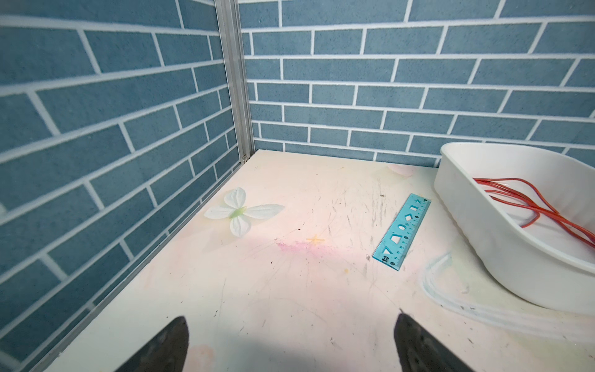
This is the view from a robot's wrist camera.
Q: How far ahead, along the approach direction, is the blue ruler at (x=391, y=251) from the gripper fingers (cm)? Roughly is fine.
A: 14 cm forward.
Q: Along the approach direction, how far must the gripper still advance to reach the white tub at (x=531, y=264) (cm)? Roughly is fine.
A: About 8 cm.
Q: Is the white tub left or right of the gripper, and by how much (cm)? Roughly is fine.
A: About 22 cm right, I think.
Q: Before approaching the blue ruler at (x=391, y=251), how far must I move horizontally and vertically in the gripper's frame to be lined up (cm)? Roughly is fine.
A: Shift 13 cm right and 7 cm down.
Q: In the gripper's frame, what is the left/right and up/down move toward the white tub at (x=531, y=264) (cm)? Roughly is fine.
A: It's 22 cm right and 4 cm down.
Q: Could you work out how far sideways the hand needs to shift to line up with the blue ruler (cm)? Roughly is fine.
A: 13 cm right.
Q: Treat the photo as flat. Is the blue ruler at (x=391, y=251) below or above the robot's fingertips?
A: The blue ruler at (x=391, y=251) appears above the robot's fingertips in the photo.
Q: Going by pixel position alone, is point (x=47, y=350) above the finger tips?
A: No.
